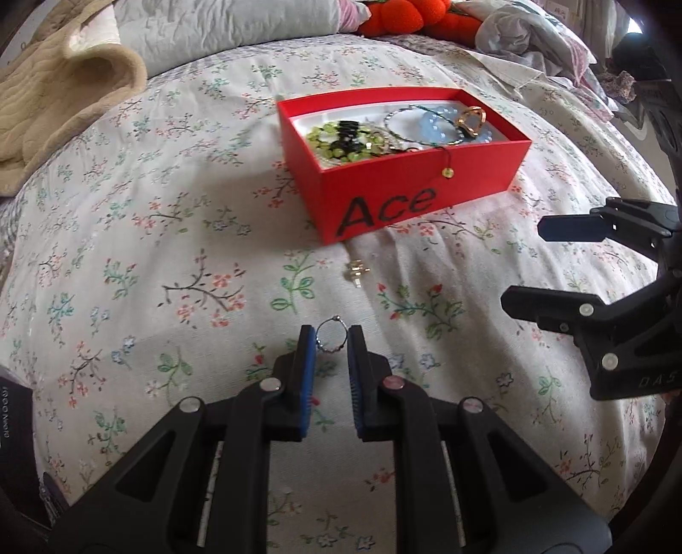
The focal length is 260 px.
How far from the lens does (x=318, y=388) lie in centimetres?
12.0

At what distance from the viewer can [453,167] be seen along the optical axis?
0.139m

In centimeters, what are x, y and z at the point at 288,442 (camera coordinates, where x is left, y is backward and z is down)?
(2.0, -10.5, 8.3)

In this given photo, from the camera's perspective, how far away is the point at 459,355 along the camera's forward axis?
0.124 meters

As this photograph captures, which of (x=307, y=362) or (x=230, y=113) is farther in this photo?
(x=230, y=113)

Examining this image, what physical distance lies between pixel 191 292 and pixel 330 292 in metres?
0.084

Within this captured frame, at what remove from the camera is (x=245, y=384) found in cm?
12.0

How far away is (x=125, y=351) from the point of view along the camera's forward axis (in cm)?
11.9

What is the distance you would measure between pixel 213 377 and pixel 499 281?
0.175 m

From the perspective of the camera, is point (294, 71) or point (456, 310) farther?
point (294, 71)

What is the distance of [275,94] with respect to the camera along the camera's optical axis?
30.7 cm

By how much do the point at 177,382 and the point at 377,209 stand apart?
0.496ft

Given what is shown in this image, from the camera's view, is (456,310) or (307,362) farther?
(456,310)

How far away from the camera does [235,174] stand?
19.5 cm

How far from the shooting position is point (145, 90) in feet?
0.949

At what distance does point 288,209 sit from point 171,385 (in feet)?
0.451

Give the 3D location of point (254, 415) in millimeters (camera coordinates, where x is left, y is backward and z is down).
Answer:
(21, -63, 41)
